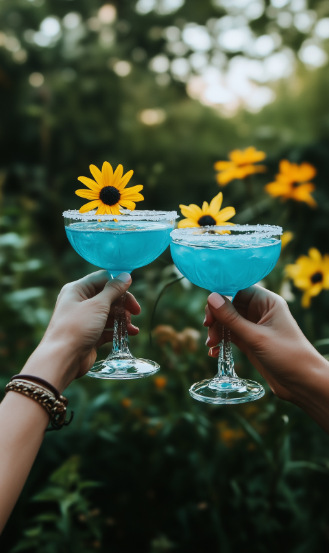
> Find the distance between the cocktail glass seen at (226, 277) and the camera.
about 0.640 m
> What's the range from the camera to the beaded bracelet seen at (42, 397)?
about 0.601 m
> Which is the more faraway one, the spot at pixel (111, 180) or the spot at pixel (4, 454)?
the spot at pixel (111, 180)
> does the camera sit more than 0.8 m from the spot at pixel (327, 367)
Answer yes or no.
no
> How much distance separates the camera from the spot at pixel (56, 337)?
about 0.642 m
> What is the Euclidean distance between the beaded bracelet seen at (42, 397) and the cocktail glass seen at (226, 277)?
about 0.204 m
